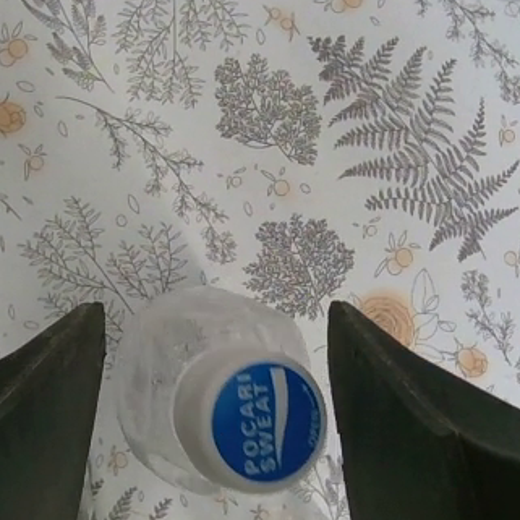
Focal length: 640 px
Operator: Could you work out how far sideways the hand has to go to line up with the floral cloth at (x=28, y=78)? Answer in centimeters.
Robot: left 10 centimeters
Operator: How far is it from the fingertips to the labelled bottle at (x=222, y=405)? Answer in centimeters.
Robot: 2 centimeters
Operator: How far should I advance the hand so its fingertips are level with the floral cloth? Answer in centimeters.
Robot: 21 centimeters
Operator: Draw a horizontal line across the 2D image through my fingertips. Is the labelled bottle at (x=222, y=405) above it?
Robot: no
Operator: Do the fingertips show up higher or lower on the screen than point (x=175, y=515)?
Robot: higher
